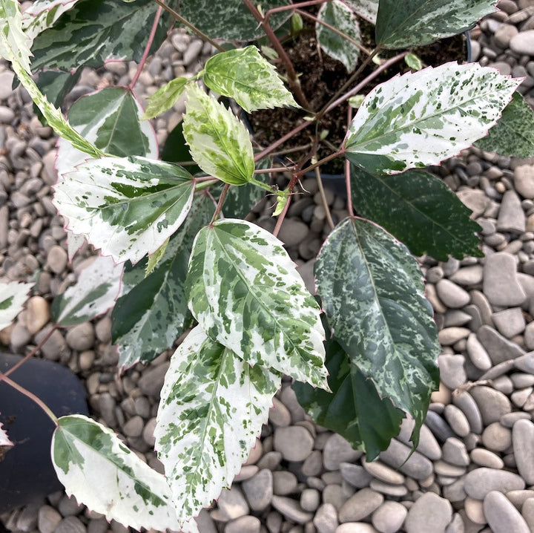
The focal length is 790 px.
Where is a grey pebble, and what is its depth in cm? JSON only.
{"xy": [491, 482], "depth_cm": 40.3}
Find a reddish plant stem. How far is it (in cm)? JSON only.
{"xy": [348, 171], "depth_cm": 37.6}
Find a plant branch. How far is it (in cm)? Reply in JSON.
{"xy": [146, 48], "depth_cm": 34.9}
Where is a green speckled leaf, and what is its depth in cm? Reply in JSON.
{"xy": [380, 312], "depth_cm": 33.5}
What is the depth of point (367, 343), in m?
0.33
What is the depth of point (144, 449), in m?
0.46
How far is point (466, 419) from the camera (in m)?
0.42
